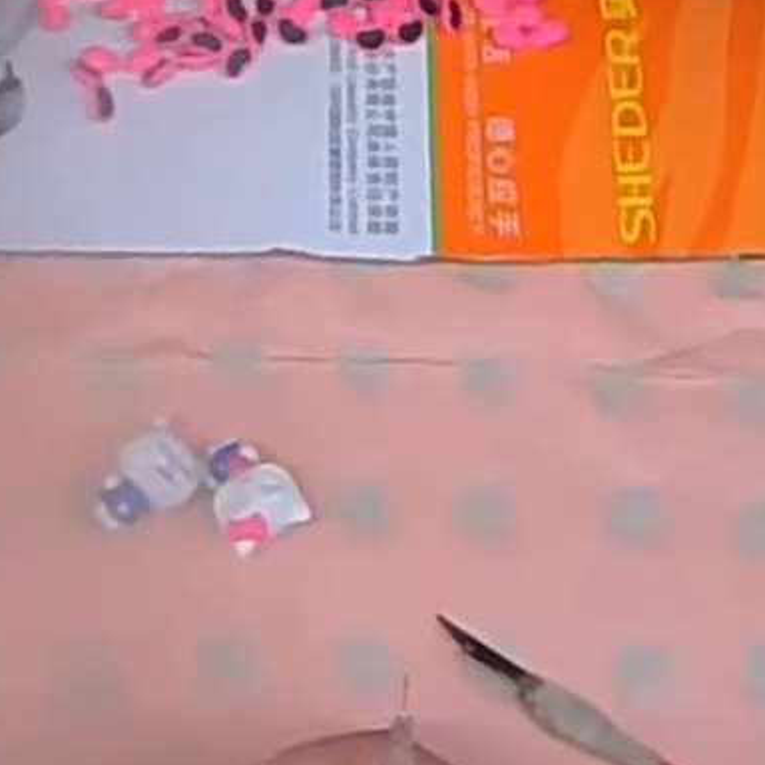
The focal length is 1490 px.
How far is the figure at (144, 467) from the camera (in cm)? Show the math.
Endpoints: (99, 520), (190, 443)
Real size ≈ 3.5 cm
Size in the image = sqrt((190 - 99)^2 + (520 - 443)^2) = 119 px
Distance from the camera = focal length * real size / size in the image = 1490 * 3.5 / 119 = 43.8 cm
